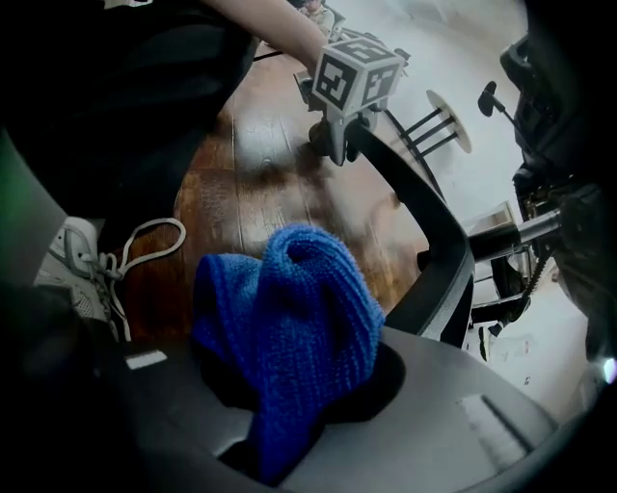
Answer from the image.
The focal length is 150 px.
What's the distance between the spot at (308,168) and the spot at (183,260)?
1) 24 centimetres 2) 34 centimetres
Answer: 1)
how much deeper in the frame is the spot at (269,131) than the spot at (183,260)
1) 3 centimetres 2) 12 centimetres 3) 6 centimetres 4) 24 centimetres
Answer: 2)
How far from the camera would you say the spot at (405,287) is?
1) 51 centimetres 2) 31 centimetres
Answer: 2)
Next: the spot at (403,273) or the spot at (326,129), which is closer to the camera?
1) the spot at (326,129) 2) the spot at (403,273)
Answer: 1)
Please report the distance between the lens and the spot at (308,168).
1) 54 centimetres 2) 26 centimetres
Answer: 2)
